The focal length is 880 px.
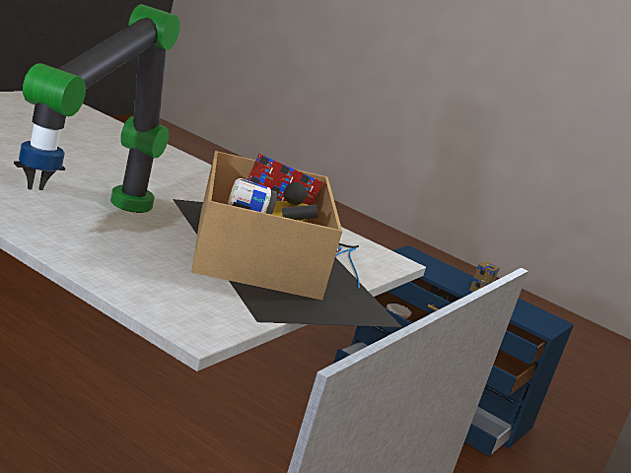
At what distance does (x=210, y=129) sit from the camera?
255.78 inches

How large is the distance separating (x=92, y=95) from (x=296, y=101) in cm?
147.0

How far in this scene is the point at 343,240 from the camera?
7.860ft

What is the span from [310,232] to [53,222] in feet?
1.931

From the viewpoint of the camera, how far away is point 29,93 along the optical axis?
1.697 meters

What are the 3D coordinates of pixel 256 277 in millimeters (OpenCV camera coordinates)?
(-130, 91, 1959)

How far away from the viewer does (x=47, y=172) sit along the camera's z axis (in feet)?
5.838

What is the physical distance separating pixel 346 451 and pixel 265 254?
19.23 inches

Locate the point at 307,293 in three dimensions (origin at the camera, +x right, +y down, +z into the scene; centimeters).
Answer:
(-1.9, 12.7, 198.1)

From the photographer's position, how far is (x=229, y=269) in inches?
76.68

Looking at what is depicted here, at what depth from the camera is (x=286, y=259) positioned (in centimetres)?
194.8

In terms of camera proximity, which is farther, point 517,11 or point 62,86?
point 517,11

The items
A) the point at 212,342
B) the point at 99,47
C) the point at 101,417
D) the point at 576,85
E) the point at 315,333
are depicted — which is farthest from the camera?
the point at 576,85

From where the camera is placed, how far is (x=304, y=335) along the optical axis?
12.990ft

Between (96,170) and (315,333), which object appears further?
(315,333)

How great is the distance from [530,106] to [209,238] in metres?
3.596

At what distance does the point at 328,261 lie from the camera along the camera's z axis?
6.420 ft
